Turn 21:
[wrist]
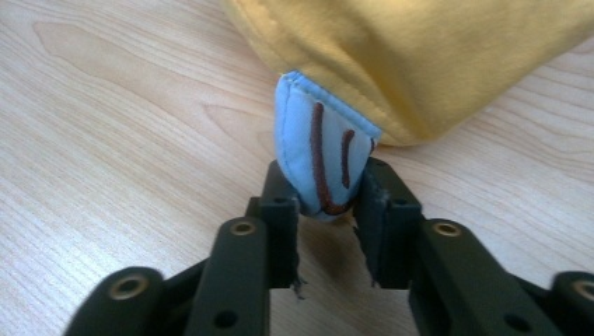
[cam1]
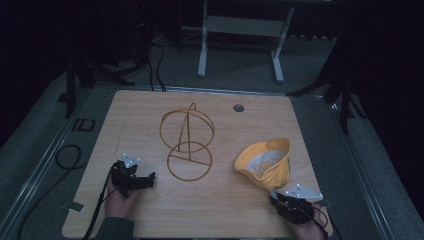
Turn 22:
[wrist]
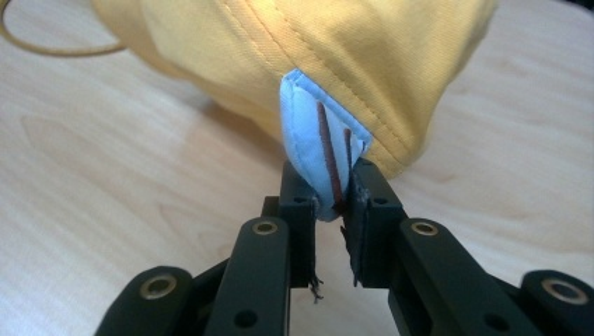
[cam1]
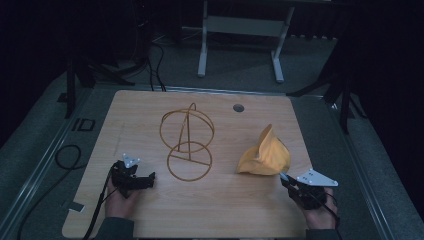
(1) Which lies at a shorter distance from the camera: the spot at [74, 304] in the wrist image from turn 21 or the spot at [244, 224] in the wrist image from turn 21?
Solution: the spot at [244, 224] in the wrist image from turn 21
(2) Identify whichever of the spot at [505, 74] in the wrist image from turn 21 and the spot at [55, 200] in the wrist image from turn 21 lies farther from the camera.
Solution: the spot at [55, 200] in the wrist image from turn 21
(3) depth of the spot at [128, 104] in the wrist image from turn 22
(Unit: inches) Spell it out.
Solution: nine inches
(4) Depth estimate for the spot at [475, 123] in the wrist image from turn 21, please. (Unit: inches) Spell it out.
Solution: five inches
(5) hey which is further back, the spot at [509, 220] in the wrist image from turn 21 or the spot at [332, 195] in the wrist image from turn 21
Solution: the spot at [509, 220] in the wrist image from turn 21
